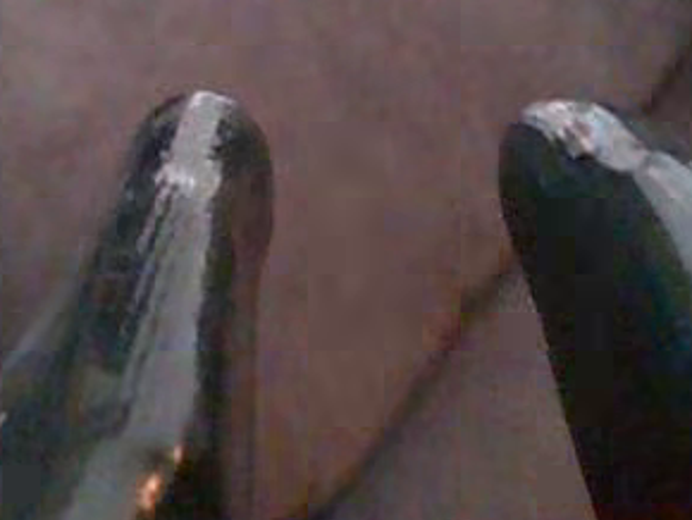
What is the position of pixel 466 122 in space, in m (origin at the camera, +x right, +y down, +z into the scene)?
(0.048, -0.055, 0.381)

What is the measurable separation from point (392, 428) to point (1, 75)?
190 mm

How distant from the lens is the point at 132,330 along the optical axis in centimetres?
6.2

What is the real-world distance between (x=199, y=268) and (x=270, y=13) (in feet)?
1.05

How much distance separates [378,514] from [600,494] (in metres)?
0.27

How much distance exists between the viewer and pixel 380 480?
355mm

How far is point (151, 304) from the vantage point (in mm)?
63

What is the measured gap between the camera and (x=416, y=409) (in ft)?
1.19

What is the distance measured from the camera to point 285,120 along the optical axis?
1.128 feet

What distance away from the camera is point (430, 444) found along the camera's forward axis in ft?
1.20

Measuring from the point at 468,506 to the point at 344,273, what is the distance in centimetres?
9.4

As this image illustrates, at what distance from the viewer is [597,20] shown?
1.479 feet

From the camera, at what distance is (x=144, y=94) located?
0.34 m

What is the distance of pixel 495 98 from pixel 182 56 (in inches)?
5.14

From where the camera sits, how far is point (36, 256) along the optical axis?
0.31 metres

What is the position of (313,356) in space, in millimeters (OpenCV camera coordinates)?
(-11, 31, 324)

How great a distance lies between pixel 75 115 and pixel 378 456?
161mm

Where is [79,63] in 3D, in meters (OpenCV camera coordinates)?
(-0.097, -0.072, 0.341)
